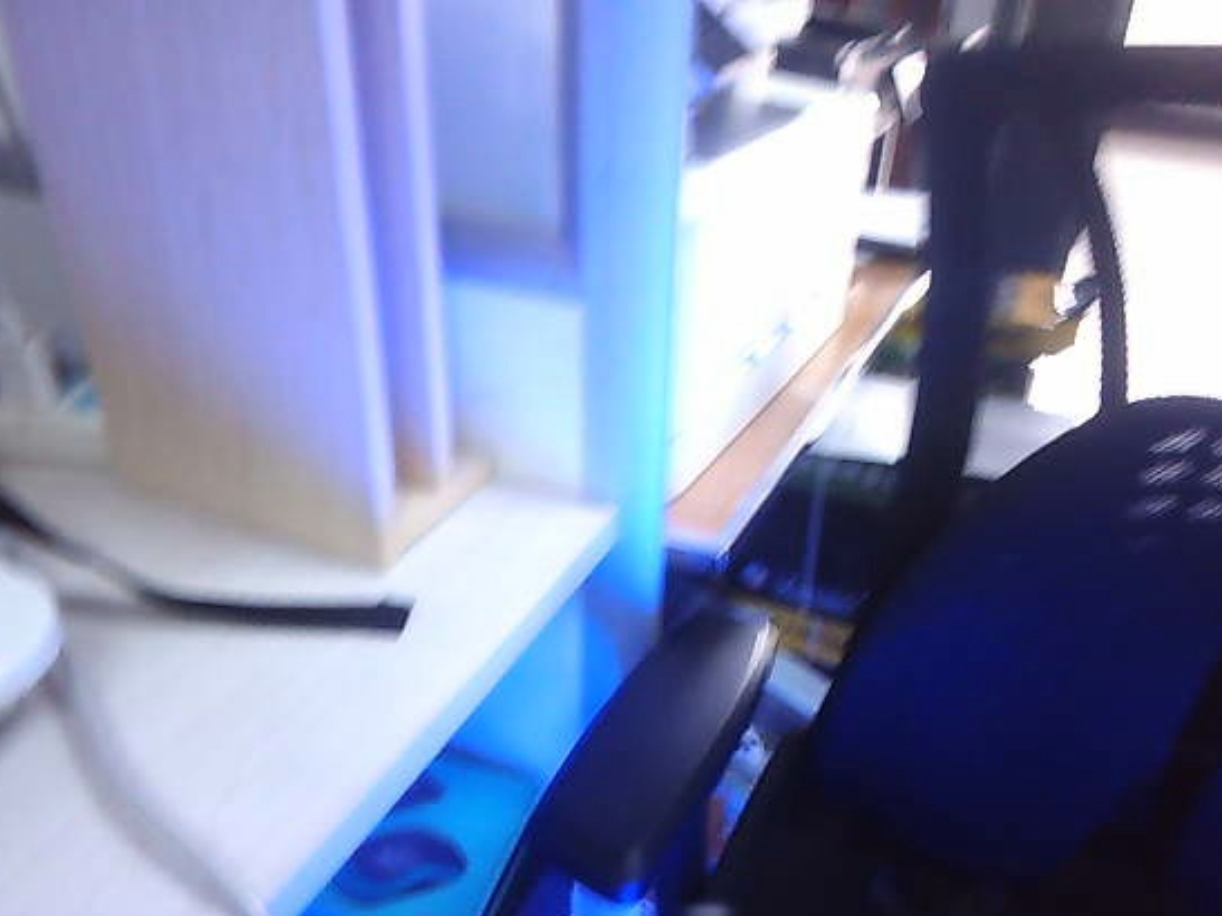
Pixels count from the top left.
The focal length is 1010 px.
### In this image, is the armrest at 651,758 narrower than 13 cm? Answer yes or no.
Yes.

### depth of the armrest at 651,758
[centimetres]
Roughly 58.7 cm.

